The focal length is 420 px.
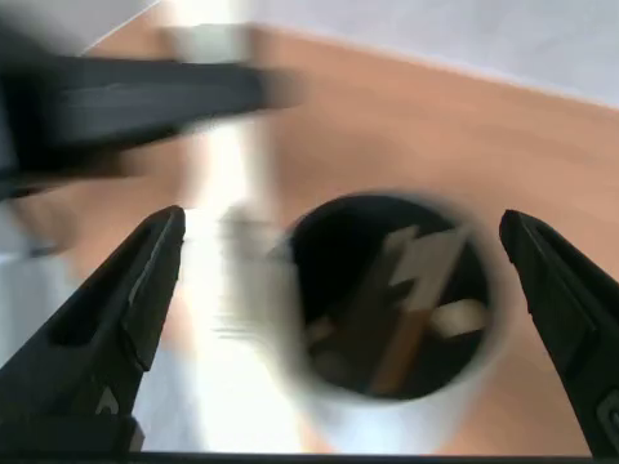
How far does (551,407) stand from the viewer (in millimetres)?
385

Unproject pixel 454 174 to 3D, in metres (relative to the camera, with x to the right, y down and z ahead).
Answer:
(0.200, -0.079, 0.581)

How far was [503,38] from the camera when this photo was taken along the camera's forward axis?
1.913ft

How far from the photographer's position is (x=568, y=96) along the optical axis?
587 mm

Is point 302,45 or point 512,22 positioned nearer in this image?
point 512,22

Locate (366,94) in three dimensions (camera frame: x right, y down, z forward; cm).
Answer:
(9.9, -23.7, 72.8)

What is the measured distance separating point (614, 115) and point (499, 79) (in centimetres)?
16.1

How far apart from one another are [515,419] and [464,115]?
445 mm

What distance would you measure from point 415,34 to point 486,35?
0.111 meters

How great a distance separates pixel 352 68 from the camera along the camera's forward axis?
761 mm

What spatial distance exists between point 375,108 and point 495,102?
0.607 feet

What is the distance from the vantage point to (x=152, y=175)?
697 millimetres

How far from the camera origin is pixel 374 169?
24.25 inches

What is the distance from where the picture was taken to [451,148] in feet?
2.016

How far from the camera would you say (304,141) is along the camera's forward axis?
68.5 centimetres
